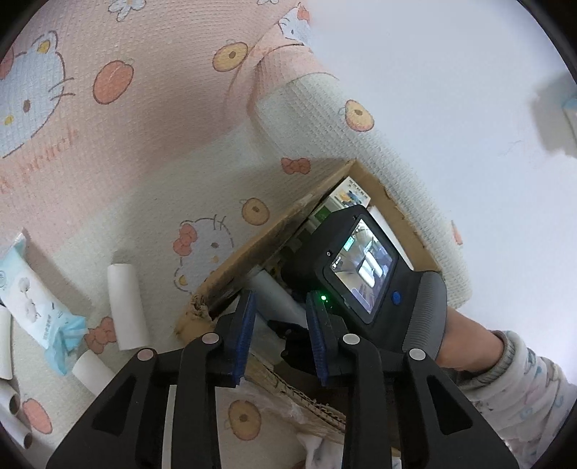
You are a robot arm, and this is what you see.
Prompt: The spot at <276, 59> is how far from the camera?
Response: 27.7 cm

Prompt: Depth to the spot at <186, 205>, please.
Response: 32.5 cm

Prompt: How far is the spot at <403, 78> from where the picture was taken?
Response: 28.5 cm

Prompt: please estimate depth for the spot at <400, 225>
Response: 32.0 cm

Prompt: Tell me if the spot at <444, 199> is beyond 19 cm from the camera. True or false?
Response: True

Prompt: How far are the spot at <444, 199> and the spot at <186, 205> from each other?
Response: 46.6 cm

